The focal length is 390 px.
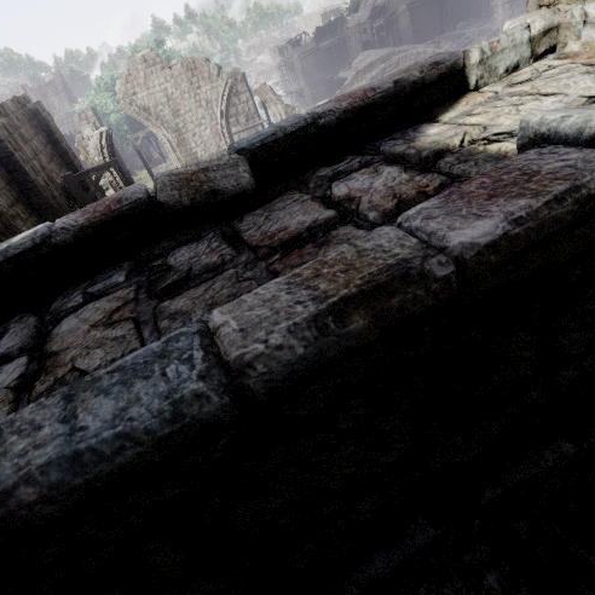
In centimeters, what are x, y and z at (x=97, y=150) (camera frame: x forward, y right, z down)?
(1959, -968, -715)

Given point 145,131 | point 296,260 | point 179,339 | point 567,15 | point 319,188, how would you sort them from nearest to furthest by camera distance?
point 179,339
point 296,260
point 319,188
point 567,15
point 145,131

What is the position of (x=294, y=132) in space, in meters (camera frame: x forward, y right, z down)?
(2.38, -0.01, -1.00)

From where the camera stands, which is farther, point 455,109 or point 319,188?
point 455,109

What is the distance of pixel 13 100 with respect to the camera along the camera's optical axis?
1339 centimetres

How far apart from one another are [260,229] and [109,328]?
2.73ft

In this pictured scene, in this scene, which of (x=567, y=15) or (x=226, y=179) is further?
(x=567, y=15)

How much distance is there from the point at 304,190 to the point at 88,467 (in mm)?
1796

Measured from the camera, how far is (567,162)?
1.00 meters

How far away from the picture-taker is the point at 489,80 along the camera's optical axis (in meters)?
2.67

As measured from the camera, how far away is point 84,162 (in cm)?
4217

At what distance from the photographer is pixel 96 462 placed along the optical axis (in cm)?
74

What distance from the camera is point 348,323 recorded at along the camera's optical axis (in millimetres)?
817

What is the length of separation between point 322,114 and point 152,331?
1.70 meters

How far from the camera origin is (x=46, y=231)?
2.22 meters

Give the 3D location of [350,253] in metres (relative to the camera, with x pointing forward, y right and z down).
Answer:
(0.99, 0.14, -0.11)

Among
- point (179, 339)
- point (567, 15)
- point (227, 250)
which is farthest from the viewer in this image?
point (567, 15)

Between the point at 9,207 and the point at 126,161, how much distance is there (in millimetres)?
60646

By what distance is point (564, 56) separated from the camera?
2672 millimetres

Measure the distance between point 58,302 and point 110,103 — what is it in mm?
46097

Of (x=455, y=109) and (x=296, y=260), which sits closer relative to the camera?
(x=296, y=260)

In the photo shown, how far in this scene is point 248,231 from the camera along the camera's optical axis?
2.01m

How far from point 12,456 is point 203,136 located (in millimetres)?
22176
